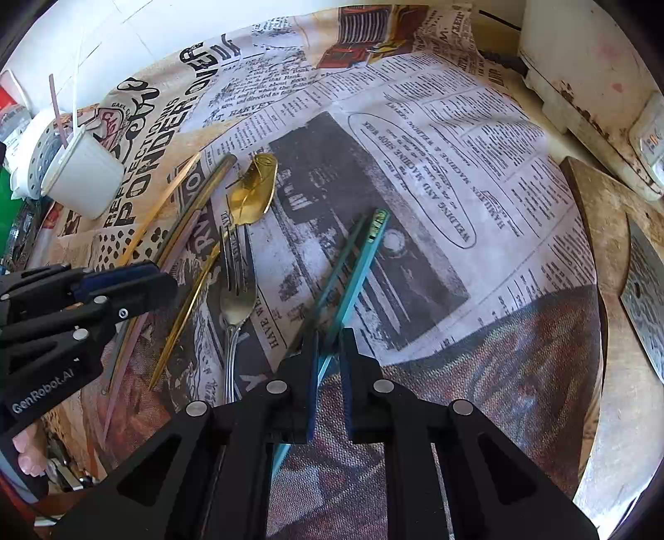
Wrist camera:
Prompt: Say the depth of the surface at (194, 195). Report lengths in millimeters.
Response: 172 mm

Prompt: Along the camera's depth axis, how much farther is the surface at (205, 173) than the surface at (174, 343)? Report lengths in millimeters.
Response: 39 mm

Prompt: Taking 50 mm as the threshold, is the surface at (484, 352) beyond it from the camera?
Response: Yes

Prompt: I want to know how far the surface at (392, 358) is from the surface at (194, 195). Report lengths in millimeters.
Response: 177 mm

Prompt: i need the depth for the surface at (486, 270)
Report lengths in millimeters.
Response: 122 mm

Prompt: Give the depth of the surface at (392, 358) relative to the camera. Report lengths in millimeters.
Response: 120 mm

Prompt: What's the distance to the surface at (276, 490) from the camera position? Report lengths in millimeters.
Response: 108 mm

